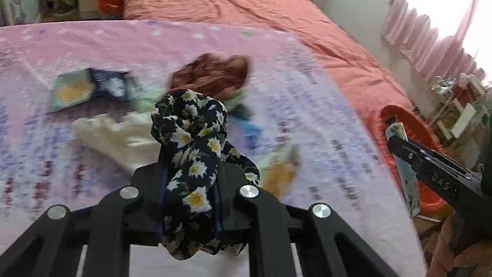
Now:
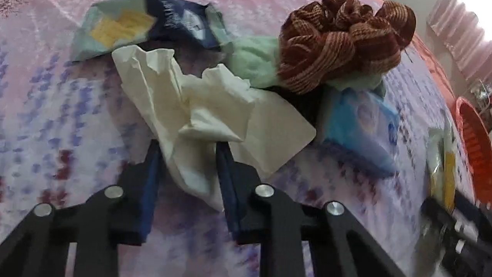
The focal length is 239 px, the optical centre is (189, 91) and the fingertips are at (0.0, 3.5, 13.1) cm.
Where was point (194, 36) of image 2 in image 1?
[116, 95]
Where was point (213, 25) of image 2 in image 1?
[129, 86]
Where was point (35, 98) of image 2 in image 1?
[28, 134]
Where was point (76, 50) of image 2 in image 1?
[51, 105]
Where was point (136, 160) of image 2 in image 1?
[87, 164]
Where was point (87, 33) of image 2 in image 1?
[57, 96]
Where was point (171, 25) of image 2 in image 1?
[102, 89]
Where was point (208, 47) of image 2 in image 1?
[124, 100]
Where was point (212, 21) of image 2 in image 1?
[128, 84]
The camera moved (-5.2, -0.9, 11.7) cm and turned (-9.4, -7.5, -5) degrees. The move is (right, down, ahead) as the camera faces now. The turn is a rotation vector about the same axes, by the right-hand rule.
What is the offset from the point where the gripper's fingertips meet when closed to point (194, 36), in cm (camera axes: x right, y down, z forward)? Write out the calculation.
Match in image 1: (116, 95)
Lens distortion: too large to triangulate
Estimated depth ≈ 16.1 cm
Right of the camera = (x - centre x) · depth / focal length = (194 - 189) · 16.1 / 239 = 0.3 cm
Down from the camera = (y - centre y) · depth / focal length = (36 - 91) · 16.1 / 239 = -3.7 cm
From the fingertips = (right, down, depth) - fingertips = (0.3, -3.7, 16.1) - (0.0, 3.5, 13.1) = (0.3, -7.2, 3.0) cm
Between the fingers? no
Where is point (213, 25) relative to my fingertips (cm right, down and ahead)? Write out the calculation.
Match in image 1: (129, 86)
Lens distortion: small
With the camera's turn undone = (129, 86) rotated by (9.4, 7.5, 5) degrees = (163, 43)
Shift in x = 163 - 213 = -50 px
Pixels from centre = 163 - 189 = -26 px
Depth = (focal length · move right - pixels from centre · move ahead) / shift = (239 · (-5.2) - (-26) · 11.7) / (-50) = (-1242.8 - (-304.2)) / (-50) = -938.6 / (-50) = 18.8 cm
Right of the camera ≈ 2.0 cm
Down from the camera ≈ -5.3 cm
From the fingertips = (right, down, depth) - fingertips = (2.0, -5.3, 18.8) - (0.0, 3.5, 13.1) = (2.0, -8.8, 5.7) cm
Between the fingers? no
